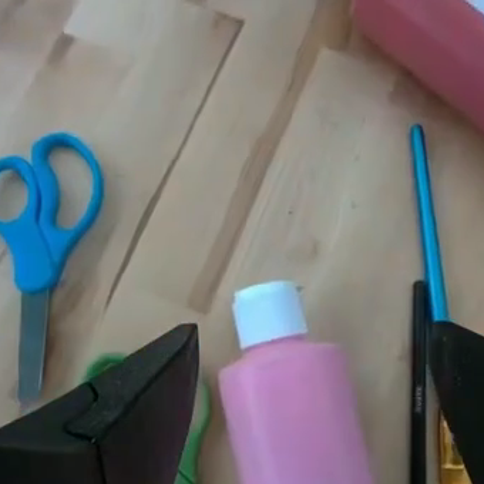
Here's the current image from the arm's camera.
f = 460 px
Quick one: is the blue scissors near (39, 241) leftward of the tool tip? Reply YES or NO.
YES
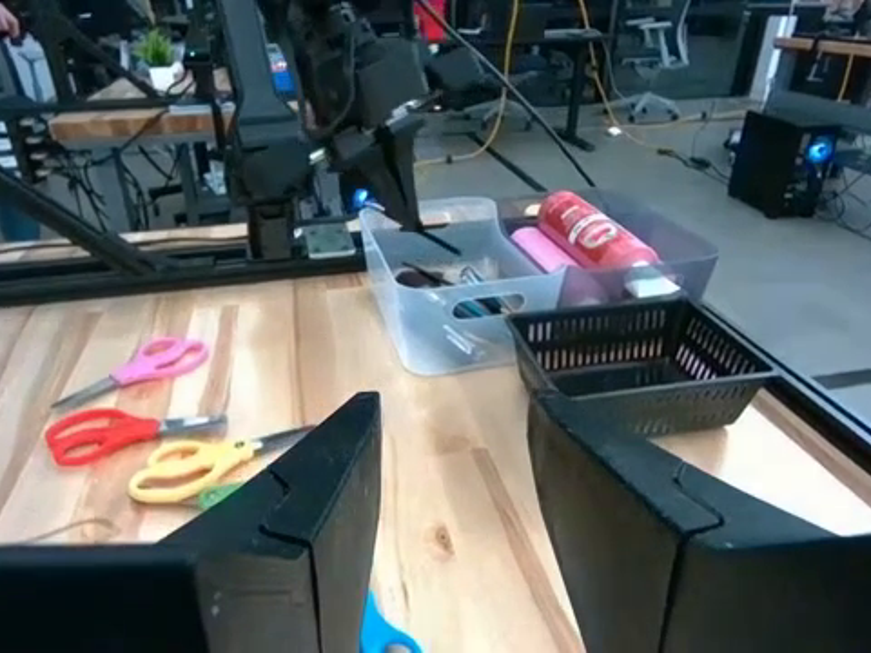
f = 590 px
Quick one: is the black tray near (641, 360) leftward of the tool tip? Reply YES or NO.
NO
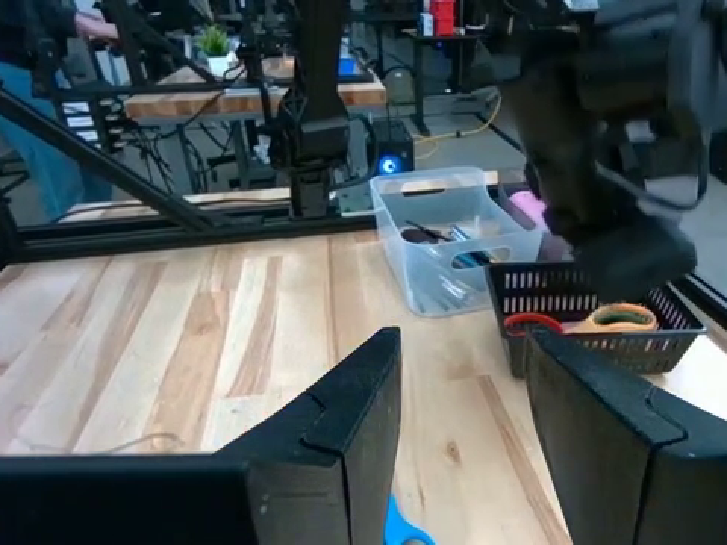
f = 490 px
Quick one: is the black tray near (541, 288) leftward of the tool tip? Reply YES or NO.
NO
